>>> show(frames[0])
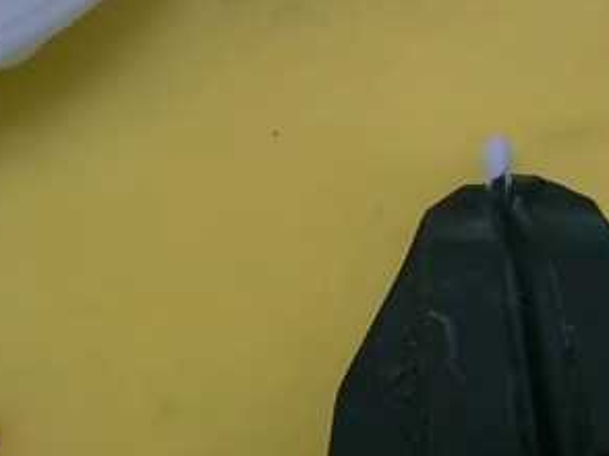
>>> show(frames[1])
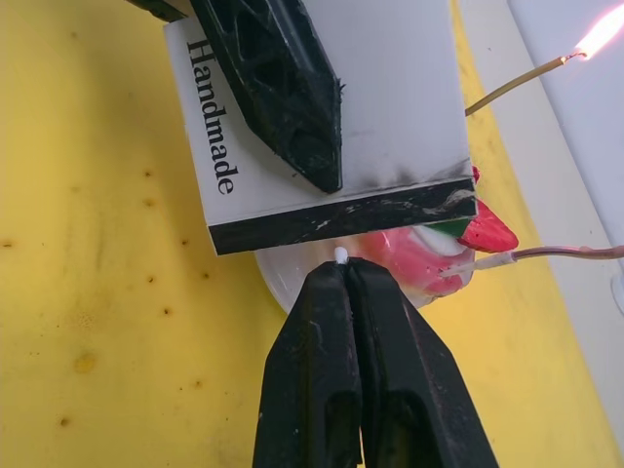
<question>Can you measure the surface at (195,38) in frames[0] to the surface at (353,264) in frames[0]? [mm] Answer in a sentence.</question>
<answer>I'd say 50 mm.</answer>
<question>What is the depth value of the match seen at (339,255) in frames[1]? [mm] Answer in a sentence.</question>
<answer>The match seen at (339,255) in frames[1] sits about 110 mm away.</answer>
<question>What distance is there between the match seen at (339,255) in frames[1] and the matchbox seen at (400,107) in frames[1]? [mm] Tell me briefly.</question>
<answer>Around 44 mm.</answer>
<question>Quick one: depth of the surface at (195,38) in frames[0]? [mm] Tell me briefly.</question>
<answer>Looks like 130 mm.</answer>
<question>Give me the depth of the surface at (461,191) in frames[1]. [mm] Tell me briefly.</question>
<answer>Roughly 101 mm from the viewpoint.</answer>
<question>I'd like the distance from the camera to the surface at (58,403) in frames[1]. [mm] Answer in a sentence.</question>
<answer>It's roughly 131 mm from the lens.</answer>
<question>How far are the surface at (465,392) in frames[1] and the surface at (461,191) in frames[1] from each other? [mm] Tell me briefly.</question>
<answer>56 mm or so.</answer>
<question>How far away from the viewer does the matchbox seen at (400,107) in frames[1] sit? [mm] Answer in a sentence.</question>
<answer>That's 99 mm.</answer>
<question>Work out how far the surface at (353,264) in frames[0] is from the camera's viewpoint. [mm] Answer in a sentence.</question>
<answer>That's 104 mm.</answer>
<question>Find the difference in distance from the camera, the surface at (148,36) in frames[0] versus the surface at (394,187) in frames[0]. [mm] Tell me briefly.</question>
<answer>Estimated 22 mm.</answer>
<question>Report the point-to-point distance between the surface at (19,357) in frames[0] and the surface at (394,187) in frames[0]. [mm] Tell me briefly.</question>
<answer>Straight line: 50 mm.</answer>
